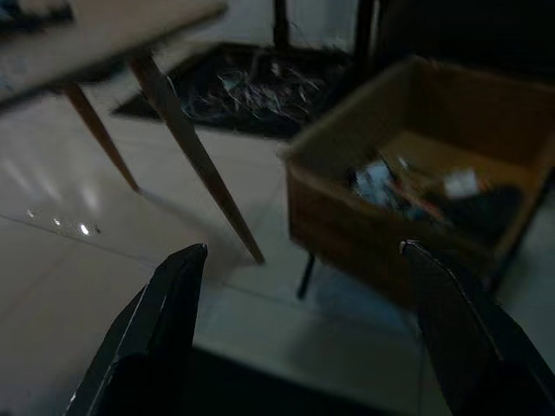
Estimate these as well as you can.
Tell me the distance from the viewpoint to the surface at (333, 120). Answer in a sentence.
I'd say 58.8 centimetres.
Say which is more distant from the camera: the surface at (42, 80) or the surface at (298, 367). Tell me briefly.
The surface at (298, 367), I'd say.
What's the depth to the surface at (335, 306)? Answer in a sentence.
The surface at (335, 306) sits about 99.6 centimetres away.
how far between the surface at (335, 306) and the surface at (498, 328)
Tell me briefly.
Looks like 96.8 centimetres.
